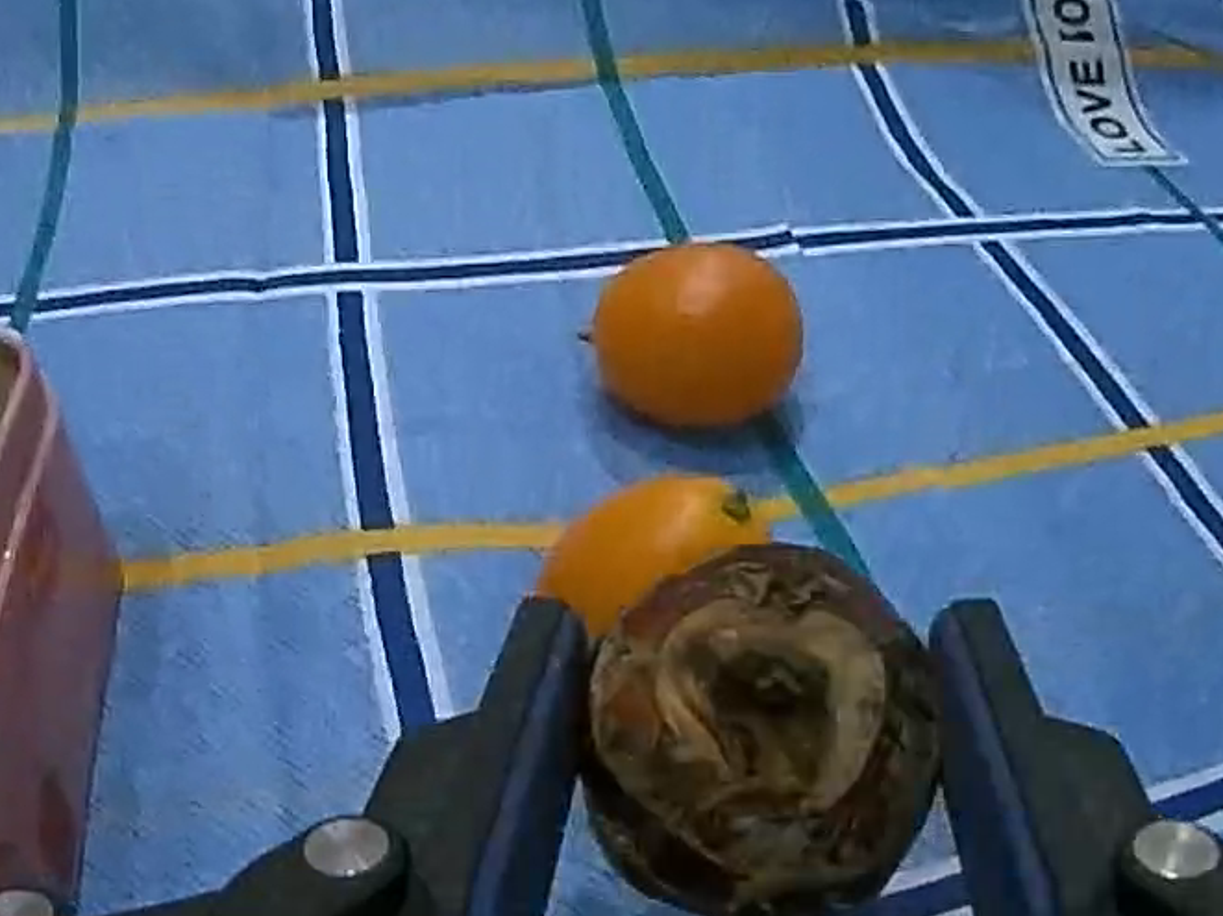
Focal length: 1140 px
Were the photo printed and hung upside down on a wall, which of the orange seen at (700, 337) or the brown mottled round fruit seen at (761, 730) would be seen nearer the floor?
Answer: The orange
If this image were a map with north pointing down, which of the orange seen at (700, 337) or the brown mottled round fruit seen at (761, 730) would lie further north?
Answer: The brown mottled round fruit
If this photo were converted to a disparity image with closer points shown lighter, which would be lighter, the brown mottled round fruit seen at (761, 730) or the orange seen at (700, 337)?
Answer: The brown mottled round fruit
